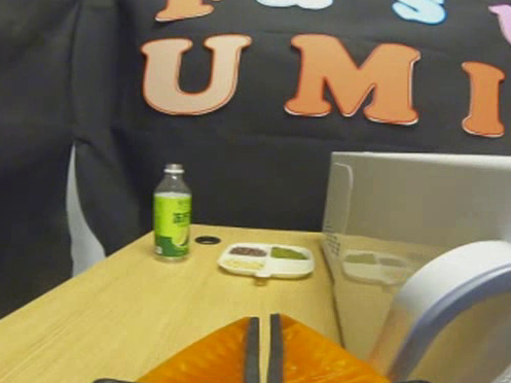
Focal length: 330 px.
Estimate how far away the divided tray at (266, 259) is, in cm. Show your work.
Actual size ≈ 17.8 cm
Opposite edges: (218, 259), (315, 263)
Size in pixels = sqrt((315 - 218)^2 + (263 - 259)^2) = 97 px
Depth = focal length * actual size / size in pixels = 330 * 17.8 / 97 = 60.6 cm
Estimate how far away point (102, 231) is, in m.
1.02
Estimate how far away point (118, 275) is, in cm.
47.6
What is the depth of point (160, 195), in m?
0.52
